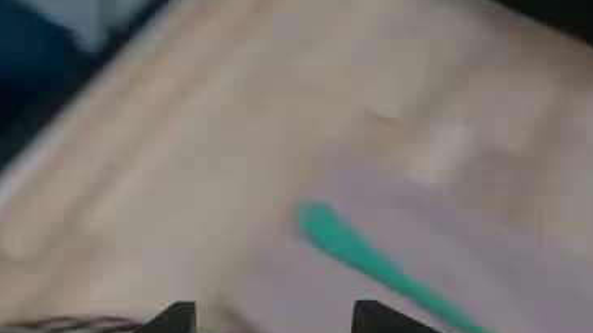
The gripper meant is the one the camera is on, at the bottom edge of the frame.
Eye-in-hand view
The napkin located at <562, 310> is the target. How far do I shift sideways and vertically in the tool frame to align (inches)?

Right 6.0 in and down 2.7 in.

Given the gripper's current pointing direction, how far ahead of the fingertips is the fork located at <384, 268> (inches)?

5.7 in.

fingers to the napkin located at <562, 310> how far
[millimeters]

210 mm.

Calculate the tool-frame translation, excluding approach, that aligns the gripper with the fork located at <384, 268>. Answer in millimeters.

Right 70 mm and down 54 mm.

